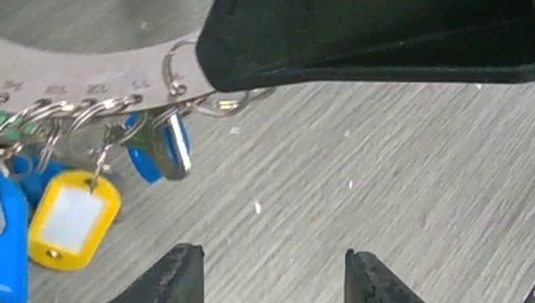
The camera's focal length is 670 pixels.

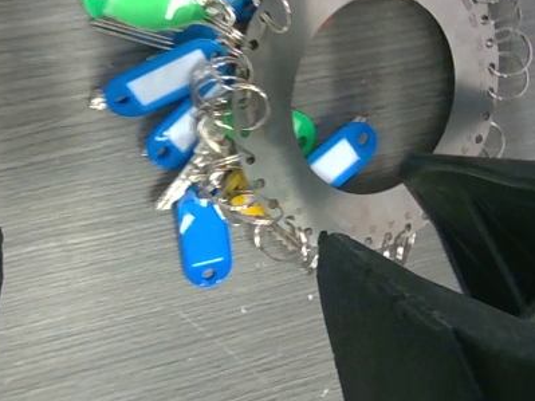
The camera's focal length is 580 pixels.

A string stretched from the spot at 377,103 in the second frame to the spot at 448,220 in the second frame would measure 6.5 centimeters.
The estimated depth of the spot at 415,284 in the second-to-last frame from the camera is 30.1 centimeters.
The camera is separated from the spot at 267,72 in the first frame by 14.7 centimeters.
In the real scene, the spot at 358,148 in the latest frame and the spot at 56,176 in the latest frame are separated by 12.6 centimeters, point to point.
